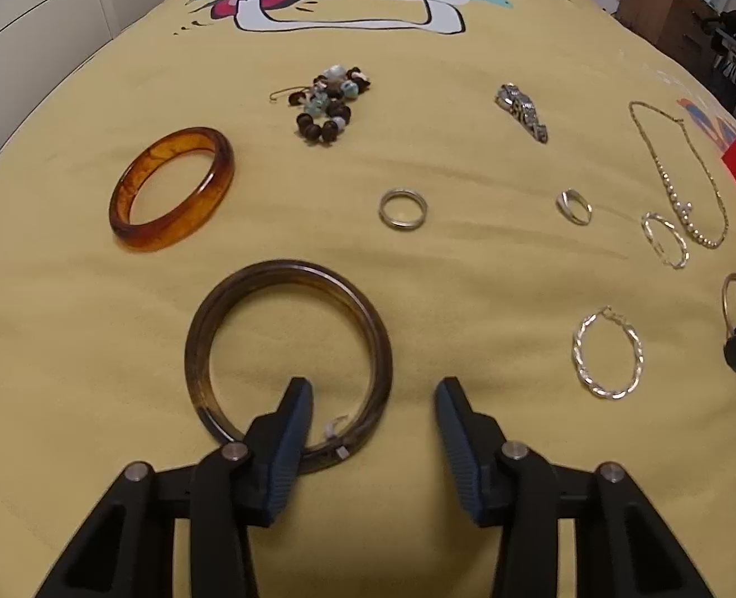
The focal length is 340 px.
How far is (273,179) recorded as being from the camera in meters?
0.151

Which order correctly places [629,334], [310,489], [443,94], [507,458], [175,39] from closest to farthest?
[507,458]
[310,489]
[629,334]
[443,94]
[175,39]

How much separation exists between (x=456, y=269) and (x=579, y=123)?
0.524ft

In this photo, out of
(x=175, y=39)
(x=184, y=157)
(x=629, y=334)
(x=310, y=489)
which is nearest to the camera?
(x=310, y=489)

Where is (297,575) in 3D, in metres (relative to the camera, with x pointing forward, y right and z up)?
(0.083, -0.024, -0.091)

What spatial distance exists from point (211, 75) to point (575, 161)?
0.879 feet

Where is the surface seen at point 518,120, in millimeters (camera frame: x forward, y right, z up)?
(173, 91, 109)

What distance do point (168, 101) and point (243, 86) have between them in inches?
2.60

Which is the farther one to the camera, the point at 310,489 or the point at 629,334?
the point at 629,334

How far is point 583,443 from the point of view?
0.325 feet

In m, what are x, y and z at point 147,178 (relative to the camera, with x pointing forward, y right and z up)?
(0.157, -0.126, 0.068)

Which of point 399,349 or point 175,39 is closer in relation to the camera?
point 399,349

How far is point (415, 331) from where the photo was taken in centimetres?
12.0

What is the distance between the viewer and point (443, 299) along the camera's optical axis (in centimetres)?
12.5

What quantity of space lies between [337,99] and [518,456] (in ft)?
0.638

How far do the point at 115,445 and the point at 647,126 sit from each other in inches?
15.44

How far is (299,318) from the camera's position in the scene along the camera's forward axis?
12.2 cm

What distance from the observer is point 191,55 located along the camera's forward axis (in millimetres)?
238

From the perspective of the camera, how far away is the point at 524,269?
0.426ft

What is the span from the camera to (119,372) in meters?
0.112

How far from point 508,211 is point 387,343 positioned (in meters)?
0.084

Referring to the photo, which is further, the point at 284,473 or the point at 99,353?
the point at 99,353

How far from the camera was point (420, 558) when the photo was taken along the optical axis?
0.086 metres
